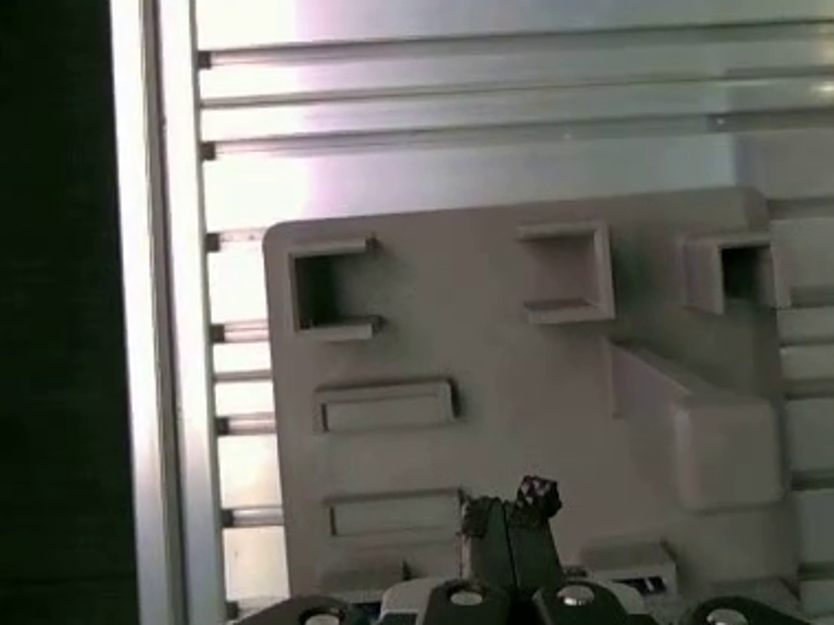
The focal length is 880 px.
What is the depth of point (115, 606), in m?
1.192
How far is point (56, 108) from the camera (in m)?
1.220
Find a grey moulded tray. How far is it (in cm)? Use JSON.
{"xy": [588, 346], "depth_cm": 37.1}
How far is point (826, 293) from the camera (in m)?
0.384
